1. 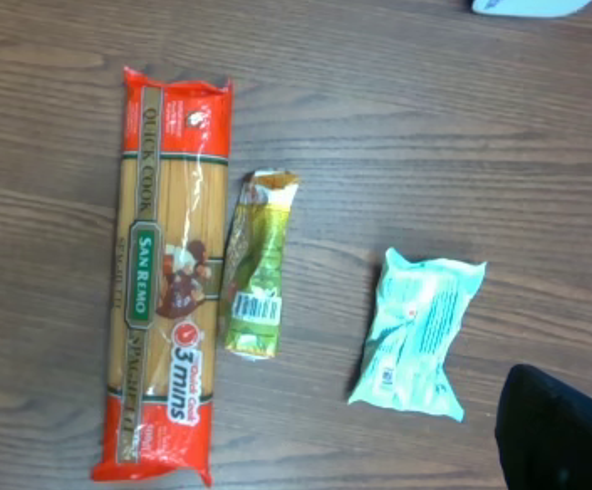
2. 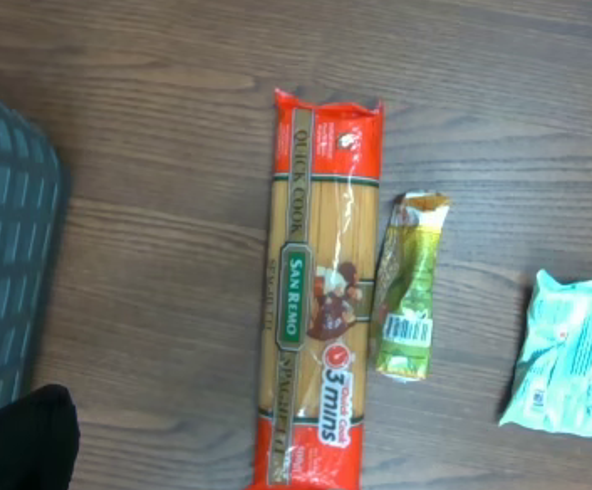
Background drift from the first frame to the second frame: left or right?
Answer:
right
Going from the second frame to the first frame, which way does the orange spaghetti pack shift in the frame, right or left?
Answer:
left
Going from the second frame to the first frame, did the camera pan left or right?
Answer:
right
